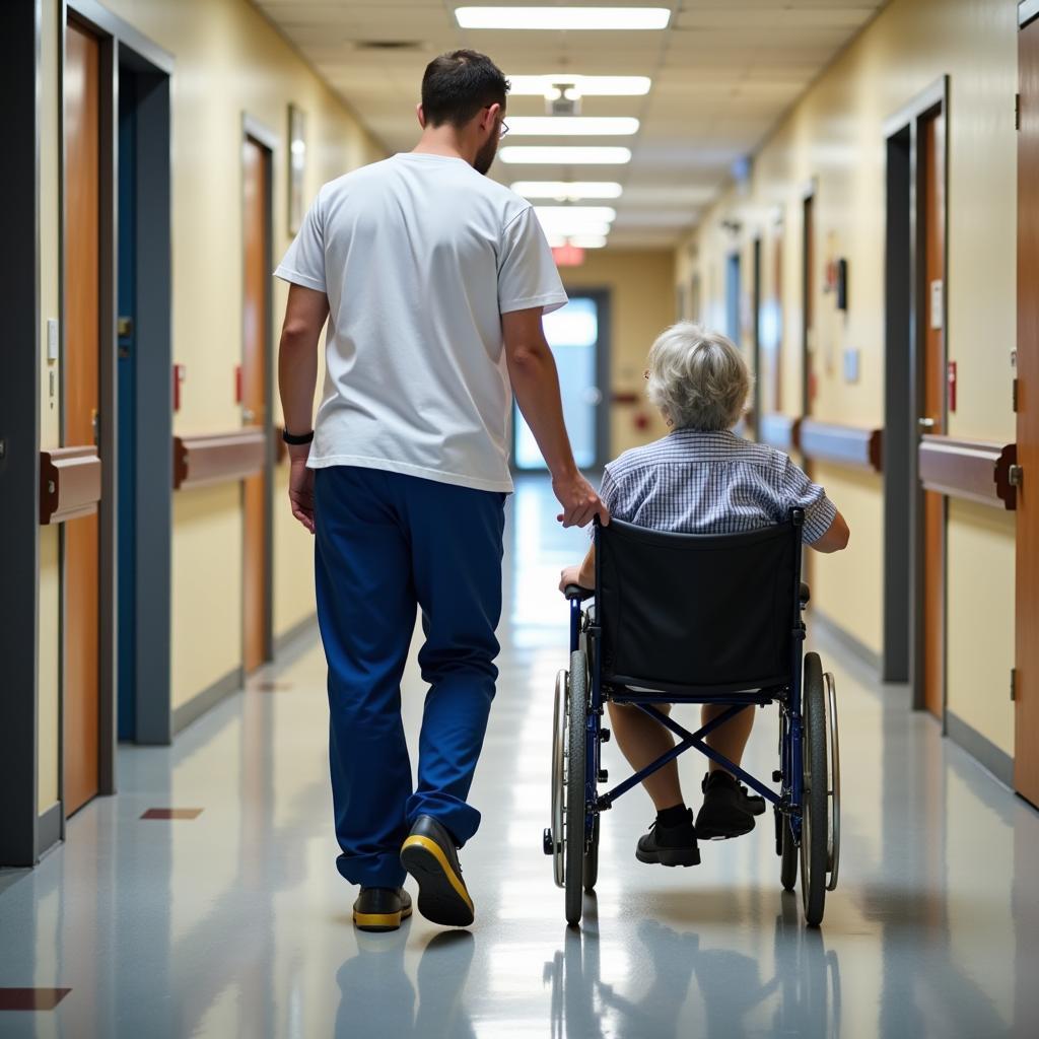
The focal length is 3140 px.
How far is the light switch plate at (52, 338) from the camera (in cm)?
752.9
